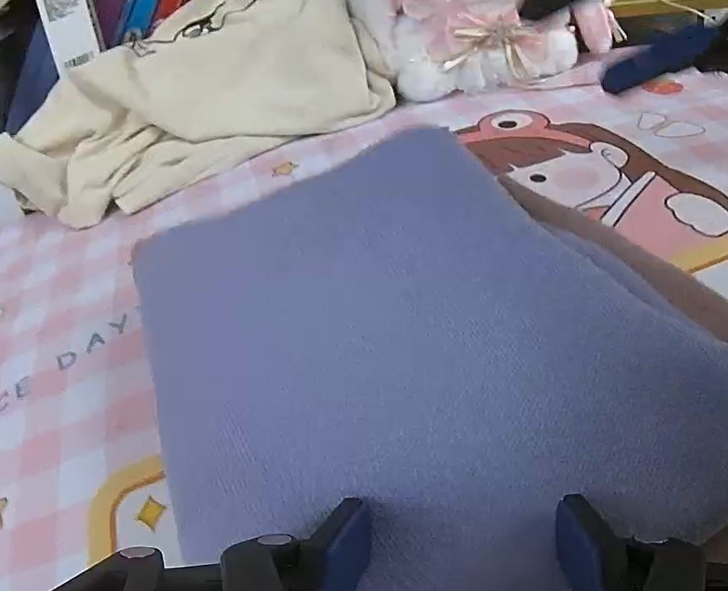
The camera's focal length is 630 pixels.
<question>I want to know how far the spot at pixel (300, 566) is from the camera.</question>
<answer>0.098 m</answer>
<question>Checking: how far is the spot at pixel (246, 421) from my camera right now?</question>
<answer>0.170 m</answer>
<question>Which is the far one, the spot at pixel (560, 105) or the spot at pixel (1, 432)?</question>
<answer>The spot at pixel (560, 105)</answer>
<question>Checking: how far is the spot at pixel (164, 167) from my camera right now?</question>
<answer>0.460 m</answer>
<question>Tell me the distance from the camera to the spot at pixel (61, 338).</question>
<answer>0.344 m</answer>
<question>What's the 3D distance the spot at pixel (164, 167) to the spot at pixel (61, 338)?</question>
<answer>0.169 m</answer>
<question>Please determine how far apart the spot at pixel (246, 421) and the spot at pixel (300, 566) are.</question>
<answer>0.075 m</answer>
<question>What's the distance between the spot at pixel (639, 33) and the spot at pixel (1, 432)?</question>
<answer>0.637 m</answer>
